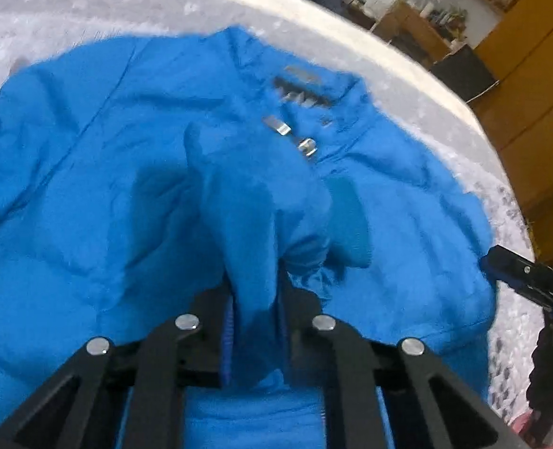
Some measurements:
- deeper of pixel column 40, row 266 and the bright blue puffy quilted jacket seen at column 73, row 189: bright blue puffy quilted jacket seen at column 73, row 189
- pixel column 379, row 364 or pixel column 435, row 22 nearer camera: pixel column 379, row 364
- closer one (pixel column 445, row 0, pixel column 127, row 25): pixel column 127, row 25
